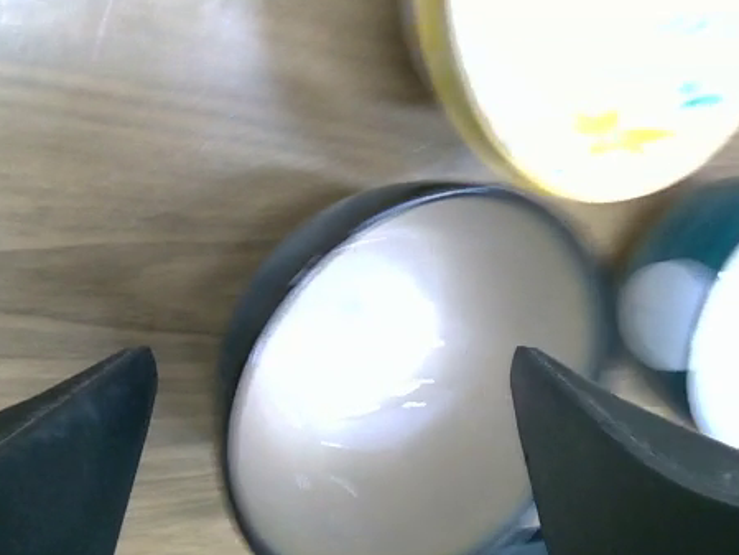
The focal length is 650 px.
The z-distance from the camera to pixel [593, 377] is 20.8 cm.
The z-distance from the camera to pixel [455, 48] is 14.8 cm.
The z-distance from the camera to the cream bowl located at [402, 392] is 22.0 cm.
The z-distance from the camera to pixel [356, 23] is 20.1 cm.
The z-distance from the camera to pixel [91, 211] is 18.1 cm.
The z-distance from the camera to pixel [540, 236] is 18.1 cm.
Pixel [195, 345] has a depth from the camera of 20.7 cm.
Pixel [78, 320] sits 18.8 cm from the camera.
